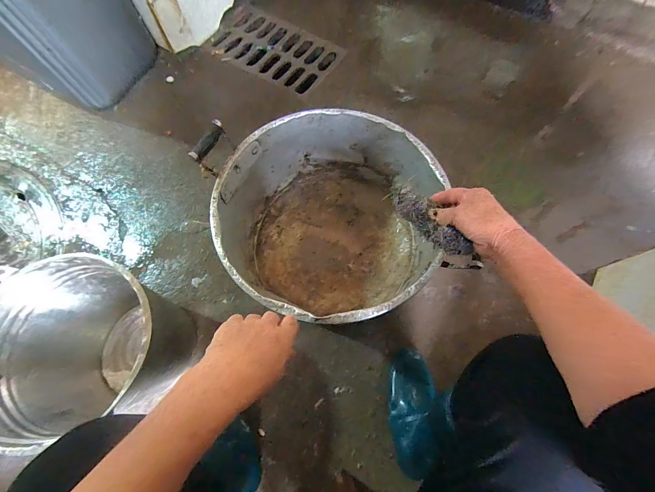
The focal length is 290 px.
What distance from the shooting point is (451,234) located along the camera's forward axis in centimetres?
39.2

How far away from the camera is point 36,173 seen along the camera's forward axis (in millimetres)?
917

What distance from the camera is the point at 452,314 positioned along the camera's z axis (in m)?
0.749

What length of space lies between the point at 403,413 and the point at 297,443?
0.823ft

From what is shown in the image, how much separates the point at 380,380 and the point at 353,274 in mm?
261

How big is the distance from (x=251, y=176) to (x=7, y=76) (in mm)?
1135

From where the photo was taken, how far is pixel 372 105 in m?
0.989

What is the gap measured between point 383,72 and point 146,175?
89.7cm

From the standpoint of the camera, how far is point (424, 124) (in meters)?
0.944

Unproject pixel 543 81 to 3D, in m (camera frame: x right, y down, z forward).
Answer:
(0.775, -0.590, 1.047)

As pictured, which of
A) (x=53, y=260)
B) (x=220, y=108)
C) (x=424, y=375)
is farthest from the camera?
(x=220, y=108)

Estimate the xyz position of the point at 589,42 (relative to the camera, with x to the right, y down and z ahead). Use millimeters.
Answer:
(896, -696, 996)

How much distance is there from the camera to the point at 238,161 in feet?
1.991

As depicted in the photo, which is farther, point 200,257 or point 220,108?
point 220,108

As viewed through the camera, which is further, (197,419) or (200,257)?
(200,257)

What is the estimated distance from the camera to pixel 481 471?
0.318 m

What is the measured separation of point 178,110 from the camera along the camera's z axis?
1.040m

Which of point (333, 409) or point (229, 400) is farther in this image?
point (333, 409)

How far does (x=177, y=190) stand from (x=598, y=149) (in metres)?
1.261

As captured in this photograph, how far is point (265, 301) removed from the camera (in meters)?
0.493

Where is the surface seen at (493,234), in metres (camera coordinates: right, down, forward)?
(0.194, -0.013, 0.341)

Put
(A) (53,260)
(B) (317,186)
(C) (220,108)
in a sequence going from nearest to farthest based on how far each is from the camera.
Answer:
(A) (53,260) → (B) (317,186) → (C) (220,108)

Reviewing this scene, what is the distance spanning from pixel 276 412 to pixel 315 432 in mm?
100
